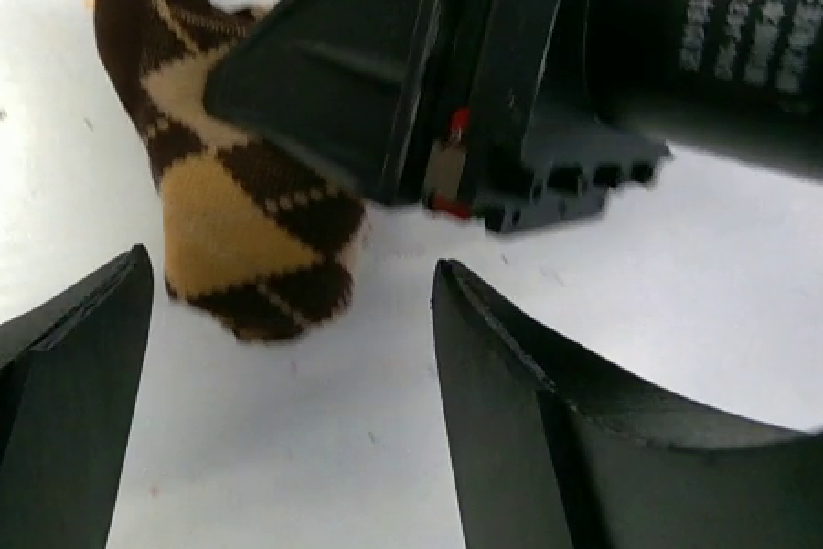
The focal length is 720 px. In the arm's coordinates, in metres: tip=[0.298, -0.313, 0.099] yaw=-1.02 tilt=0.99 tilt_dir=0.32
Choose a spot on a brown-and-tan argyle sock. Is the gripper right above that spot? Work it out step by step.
Brown-and-tan argyle sock: at (260, 233)
Going straight down, the gripper lands at: (256, 266)
Offset right in the picture ≈ 0.000 m
Offset up in the picture ≈ 0.008 m
Picture right, in the arm's axes = (cos(yaw), sin(yaw)) = (cos(-1.02), sin(-1.02)) = (0.523, -0.852)
Picture up, in the arm's axes = (-sin(yaw), cos(yaw)) = (0.852, 0.523)
Move = offset right × picture right + offset up × picture up = 0.000 × (0.523, -0.852) + 0.008 × (0.852, 0.523) = (0.007, 0.004) m
New position = tip + move = (0.298, -0.313) + (0.007, 0.004) = (0.305, -0.309) m
Distance to move = √(0.007² + 0.004²) = 0.008 m
Lined up (within 0.02 m)? 0.008 < 0.02, so yes
